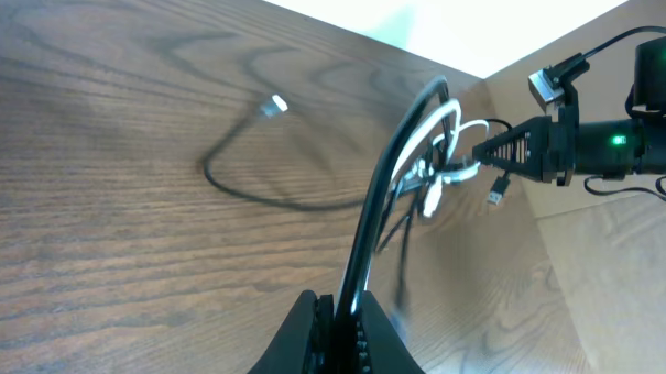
| depth of the spot at pixel (415, 219) | 55 cm |
| distance camera to the spot at pixel (24, 172) | 24 cm |
| the spot at pixel (513, 239) observed depth | 79 cm |
| the spot at pixel (574, 73) depth (from camera) | 37 cm |
| the spot at pixel (301, 184) observed depth | 41 cm |
